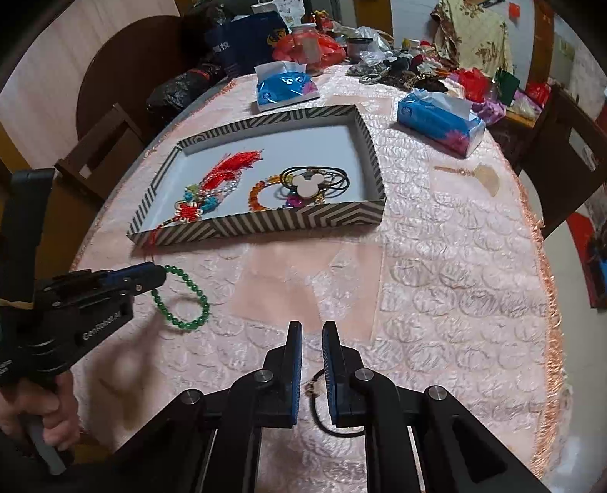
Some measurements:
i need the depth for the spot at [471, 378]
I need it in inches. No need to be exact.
6 inches
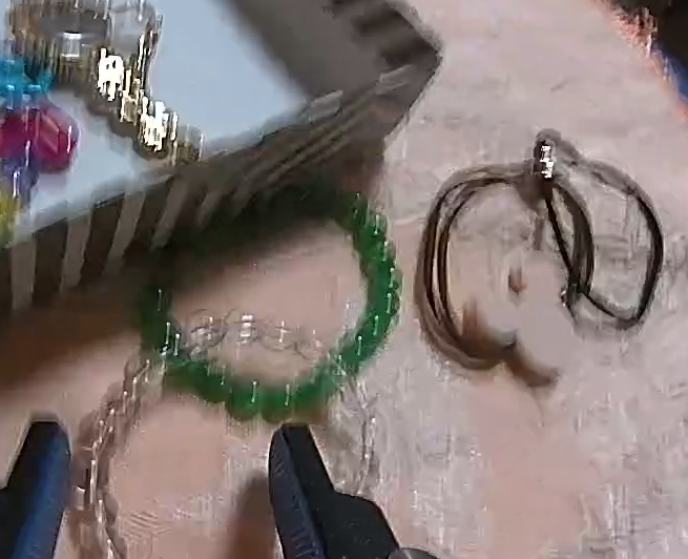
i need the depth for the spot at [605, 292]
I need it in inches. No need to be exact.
8 inches
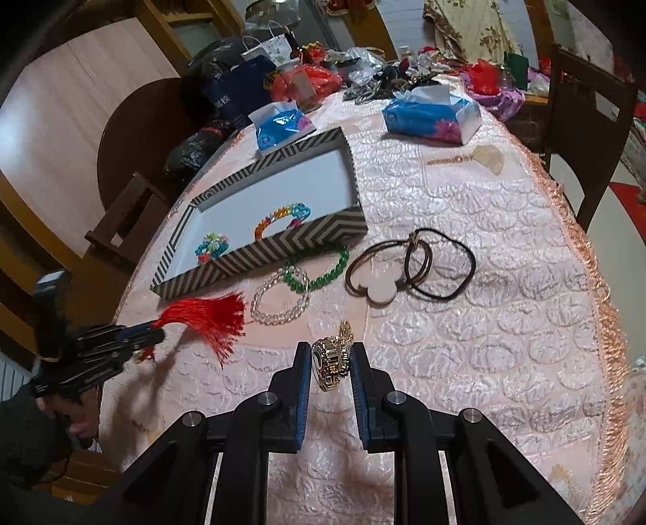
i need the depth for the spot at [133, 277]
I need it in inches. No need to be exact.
19 inches
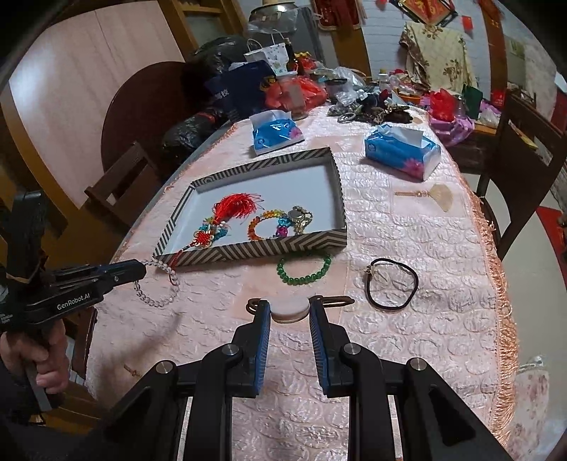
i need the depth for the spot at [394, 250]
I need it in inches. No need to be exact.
10 inches
